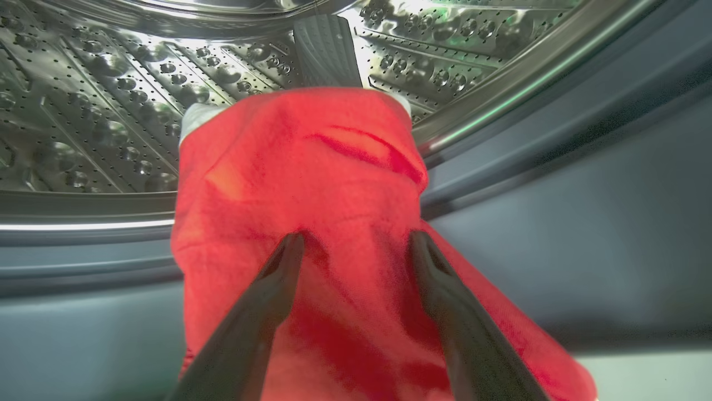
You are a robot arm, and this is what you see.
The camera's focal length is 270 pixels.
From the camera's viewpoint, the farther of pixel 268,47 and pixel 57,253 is pixel 268,47.
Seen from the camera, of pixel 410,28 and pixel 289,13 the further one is pixel 289,13.
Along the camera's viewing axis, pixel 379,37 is 292 mm out.
